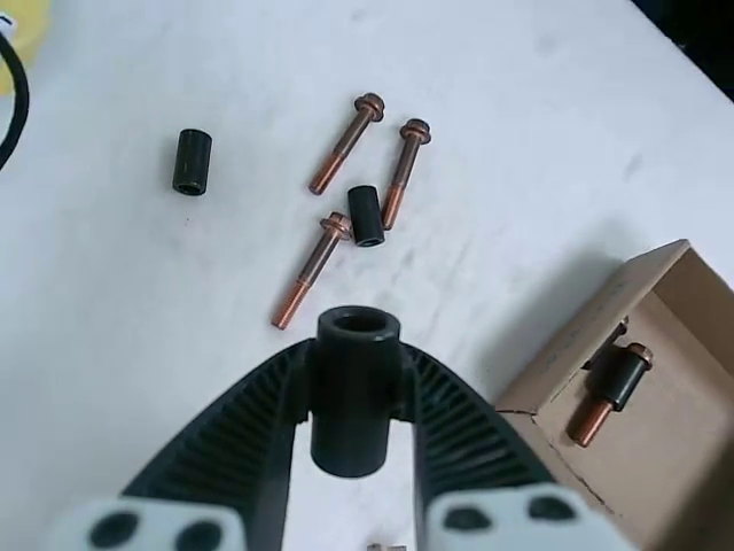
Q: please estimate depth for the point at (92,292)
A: 27.3 centimeters.
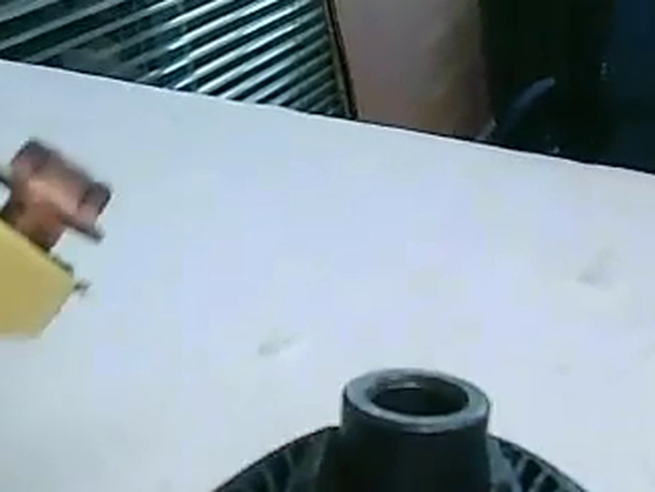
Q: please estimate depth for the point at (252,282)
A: 39.0 centimeters.
